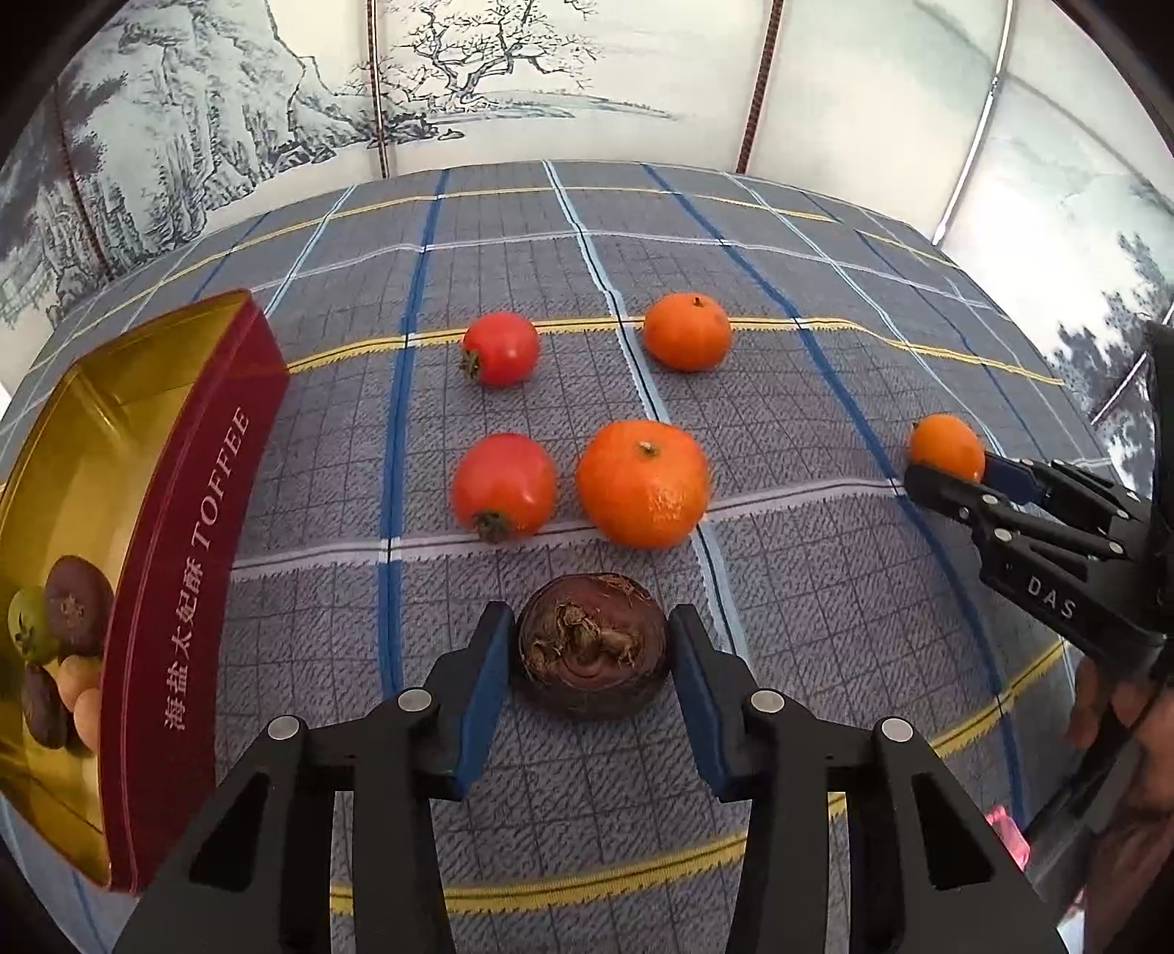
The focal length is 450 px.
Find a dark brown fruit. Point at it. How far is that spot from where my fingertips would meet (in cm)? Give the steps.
Where the fingertips would meet: pixel (588, 613), depth ≈ 13.1 cm
Dark brown fruit: pixel (592, 654), depth ≈ 10.0 cm
Forward = object depth - fingertip depth = 10.0 - 13.1 = -3.1 cm
Right of the fingertips ≈ 0.1 cm
Down from the fingertips ≈ 0.2 cm
Total distance = √(forward² + right² + down²) = √((-3.1)² + 0.1² + 0.2²) = 3.1 cm
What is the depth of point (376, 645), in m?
0.120
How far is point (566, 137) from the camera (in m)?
0.444
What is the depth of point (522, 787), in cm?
10.2
